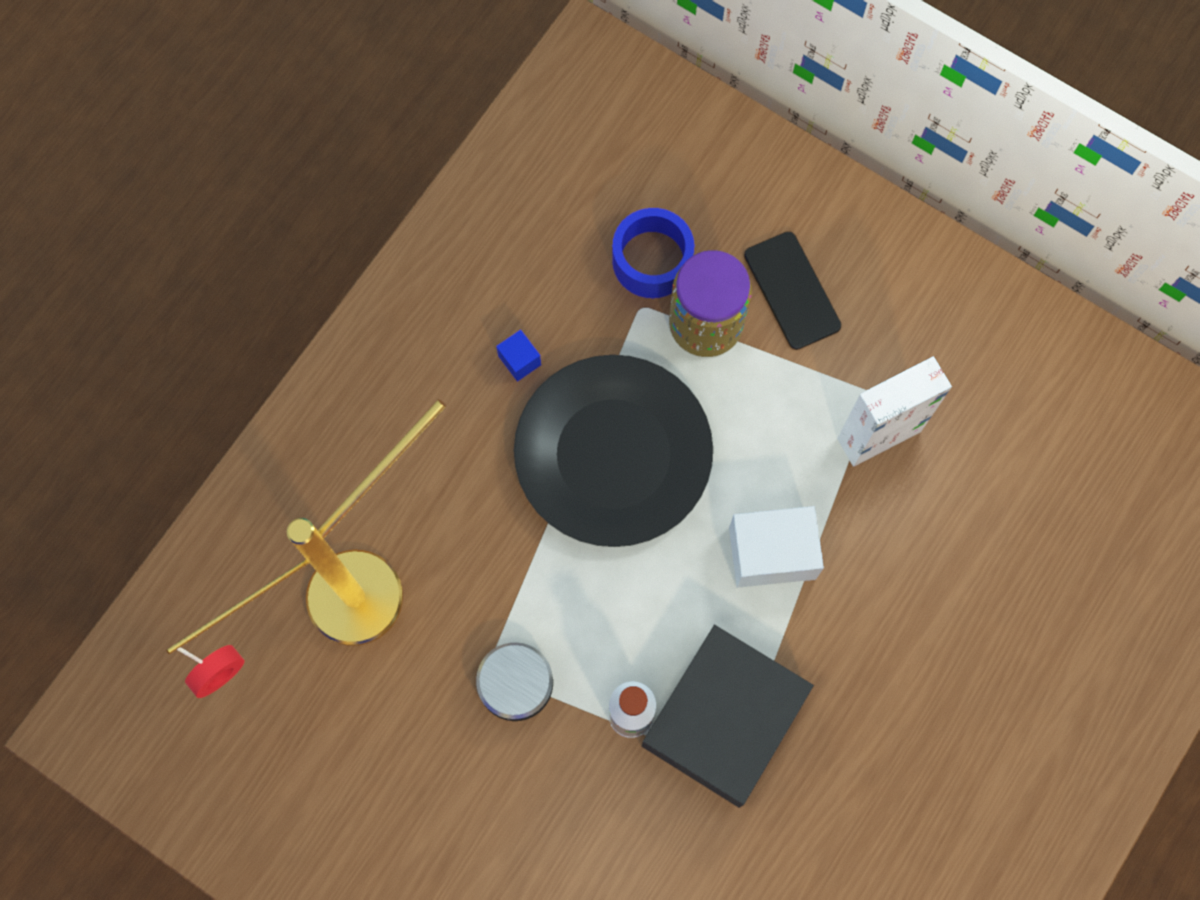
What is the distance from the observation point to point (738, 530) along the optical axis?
181.2cm

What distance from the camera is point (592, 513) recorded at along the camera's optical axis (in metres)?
1.880

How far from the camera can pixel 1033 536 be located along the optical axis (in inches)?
74.06

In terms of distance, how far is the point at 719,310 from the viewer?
1.815 metres

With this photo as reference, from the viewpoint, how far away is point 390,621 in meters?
1.841

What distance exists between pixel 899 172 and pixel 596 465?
1.779 feet

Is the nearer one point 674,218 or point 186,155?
point 674,218

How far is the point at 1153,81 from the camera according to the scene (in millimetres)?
2748

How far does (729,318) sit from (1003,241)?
42.3 centimetres

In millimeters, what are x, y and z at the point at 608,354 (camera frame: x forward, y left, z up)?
(1940, -10, 114)

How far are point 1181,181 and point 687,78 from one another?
2.076 feet

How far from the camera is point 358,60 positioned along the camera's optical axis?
9.053 ft

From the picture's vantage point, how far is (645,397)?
1917mm

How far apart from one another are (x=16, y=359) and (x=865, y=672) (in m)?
1.518

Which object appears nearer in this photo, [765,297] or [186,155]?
[765,297]

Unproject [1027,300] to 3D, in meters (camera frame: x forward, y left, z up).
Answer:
(1.958, -0.516, 0.180)
